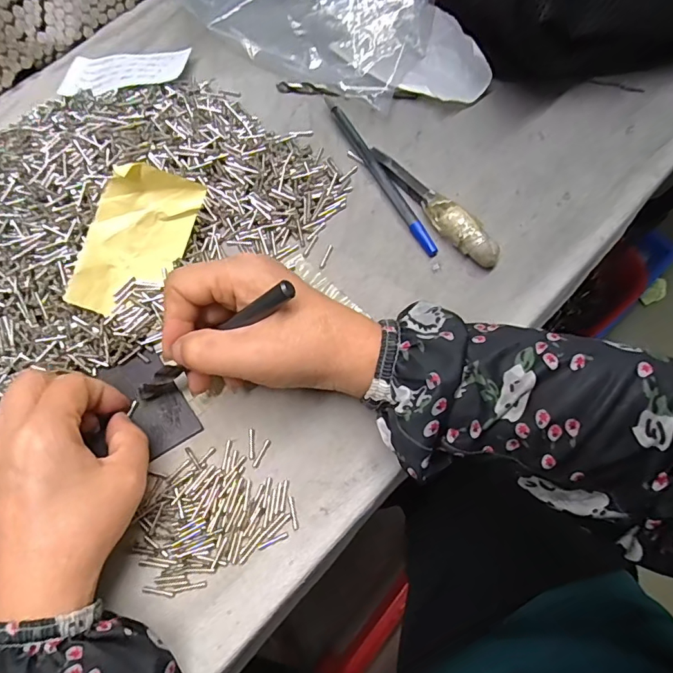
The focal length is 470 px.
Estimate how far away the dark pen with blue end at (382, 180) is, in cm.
31.7
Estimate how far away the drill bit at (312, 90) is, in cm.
34.2
